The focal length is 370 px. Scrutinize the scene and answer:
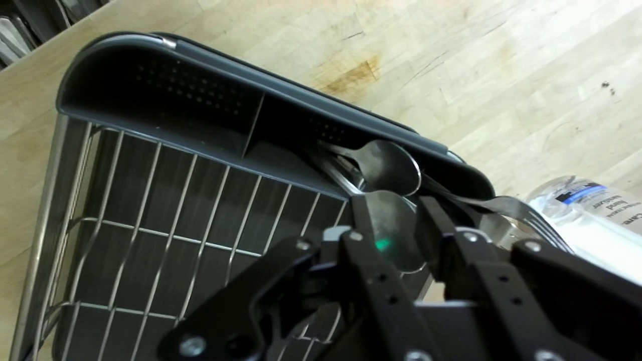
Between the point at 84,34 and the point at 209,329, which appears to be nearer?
the point at 209,329

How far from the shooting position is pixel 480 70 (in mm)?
415

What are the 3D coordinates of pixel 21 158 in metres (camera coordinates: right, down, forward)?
(-0.282, -0.022, 0.344)

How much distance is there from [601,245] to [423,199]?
382 mm

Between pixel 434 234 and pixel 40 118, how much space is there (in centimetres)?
36.4

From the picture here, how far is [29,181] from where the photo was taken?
35.2 cm

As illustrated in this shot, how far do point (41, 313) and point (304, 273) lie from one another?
31.5 cm

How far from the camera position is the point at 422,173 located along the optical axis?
314 mm

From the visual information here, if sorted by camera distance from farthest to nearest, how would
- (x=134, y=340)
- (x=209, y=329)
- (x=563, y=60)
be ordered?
1. (x=563, y=60)
2. (x=134, y=340)
3. (x=209, y=329)

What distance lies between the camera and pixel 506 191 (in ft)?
1.572

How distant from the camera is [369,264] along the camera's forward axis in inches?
4.06

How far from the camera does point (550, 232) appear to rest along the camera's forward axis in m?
0.251

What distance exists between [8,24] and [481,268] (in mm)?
562

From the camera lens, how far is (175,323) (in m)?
0.382

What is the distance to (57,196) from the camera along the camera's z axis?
0.841 ft

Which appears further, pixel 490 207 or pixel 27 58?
pixel 27 58

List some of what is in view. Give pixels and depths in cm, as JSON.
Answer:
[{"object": "spoons", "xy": [391, 167], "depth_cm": 24.4}]

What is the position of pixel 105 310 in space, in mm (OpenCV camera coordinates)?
(-213, 126, 359)
